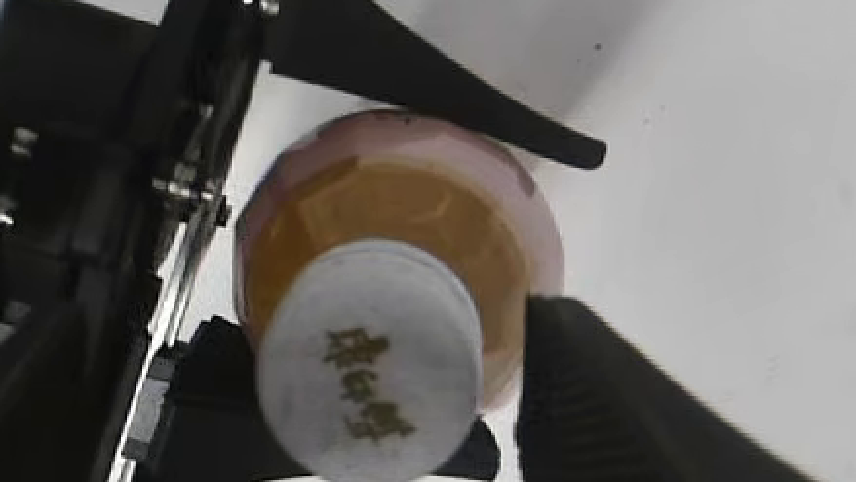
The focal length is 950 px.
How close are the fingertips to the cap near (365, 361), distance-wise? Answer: 0.008 meters
